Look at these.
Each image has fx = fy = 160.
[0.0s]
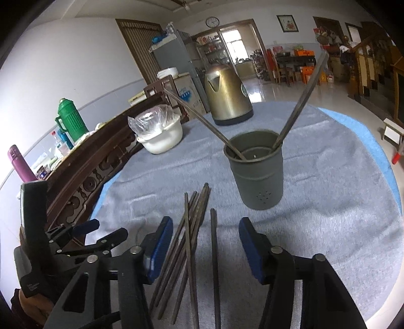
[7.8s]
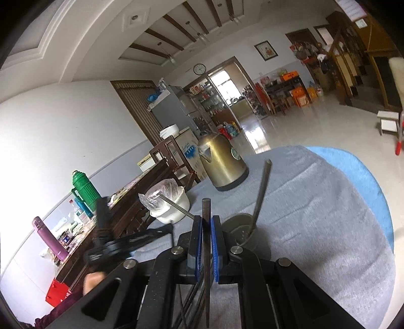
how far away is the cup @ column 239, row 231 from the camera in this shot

280 mm

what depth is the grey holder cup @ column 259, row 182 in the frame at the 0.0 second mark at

195 mm

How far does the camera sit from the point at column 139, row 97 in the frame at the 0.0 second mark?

1599 mm

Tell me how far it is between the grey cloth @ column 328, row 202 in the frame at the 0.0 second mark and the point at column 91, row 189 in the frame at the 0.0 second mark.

710 mm

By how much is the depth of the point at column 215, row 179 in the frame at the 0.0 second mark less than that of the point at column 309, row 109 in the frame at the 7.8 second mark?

2236 mm

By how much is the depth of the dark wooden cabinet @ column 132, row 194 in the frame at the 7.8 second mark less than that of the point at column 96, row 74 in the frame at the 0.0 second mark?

502 mm

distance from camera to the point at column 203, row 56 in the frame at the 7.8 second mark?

3564 mm

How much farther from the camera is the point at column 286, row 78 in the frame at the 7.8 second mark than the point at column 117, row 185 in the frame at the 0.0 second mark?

2345 mm

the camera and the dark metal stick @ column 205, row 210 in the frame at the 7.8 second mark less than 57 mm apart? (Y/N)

N

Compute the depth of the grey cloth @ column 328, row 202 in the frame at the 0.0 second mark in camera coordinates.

184 mm

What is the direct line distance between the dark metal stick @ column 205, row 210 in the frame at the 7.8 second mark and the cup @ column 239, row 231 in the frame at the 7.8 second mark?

178 mm

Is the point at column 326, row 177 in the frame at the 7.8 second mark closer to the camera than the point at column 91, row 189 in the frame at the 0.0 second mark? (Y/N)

Y

